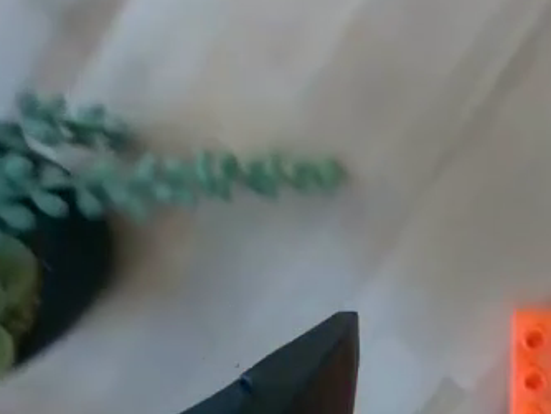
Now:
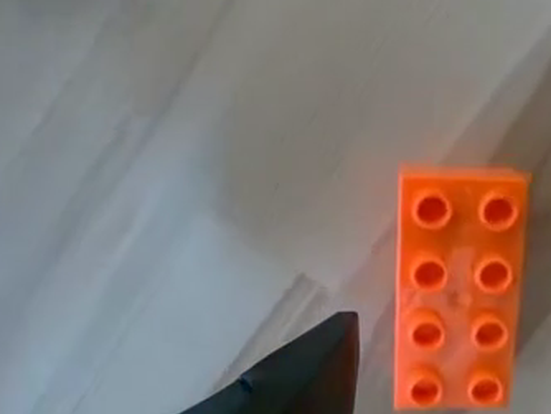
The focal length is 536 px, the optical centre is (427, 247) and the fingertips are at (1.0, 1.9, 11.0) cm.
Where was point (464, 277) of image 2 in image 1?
out of view
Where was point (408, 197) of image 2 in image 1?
[519, 329]
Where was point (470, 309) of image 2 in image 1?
out of view
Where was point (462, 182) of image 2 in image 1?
out of view
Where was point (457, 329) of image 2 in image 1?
out of view
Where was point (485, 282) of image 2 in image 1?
out of view
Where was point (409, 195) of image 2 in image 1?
[520, 328]
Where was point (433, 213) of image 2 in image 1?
[535, 341]
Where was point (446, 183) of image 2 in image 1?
[543, 322]
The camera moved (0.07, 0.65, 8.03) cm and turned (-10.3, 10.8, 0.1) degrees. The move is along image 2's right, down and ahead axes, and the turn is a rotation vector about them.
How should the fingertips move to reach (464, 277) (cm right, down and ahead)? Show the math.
In image 1: out of view, so can't triangulate
Depth ~ 13.5 cm
Right of the camera = (x - centre x) * depth / focal length = (464 - 427) * 13.5 / 536 = 0.9 cm
Down from the camera = (y - centre y) * depth / focal length = (277 - 247) * 13.5 / 536 = 0.8 cm
Offset = (right, down, depth) - fingertips = (0.9, 0.8, 13.5) - (1.0, 1.9, 11.0) = (-0.1, -1.1, 2.5) cm
Would the fingertips close on that exact spot? no
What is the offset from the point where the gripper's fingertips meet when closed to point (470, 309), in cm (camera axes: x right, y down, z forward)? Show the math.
In image 1: out of view, so can't triangulate
Depth ~ 13.7 cm
Right of the camera = (x - centre x) * depth / focal length = (470 - 427) * 13.7 / 536 = 1.1 cm
Down from the camera = (y - centre y) * depth / focal length = (309 - 247) * 13.7 / 536 = 1.6 cm
Offset = (right, down, depth) - fingertips = (1.1, 1.6, 13.7) - (1.0, 1.9, 11.0) = (0.1, -0.3, 2.7) cm
Would the fingertips close on that exact spot? no
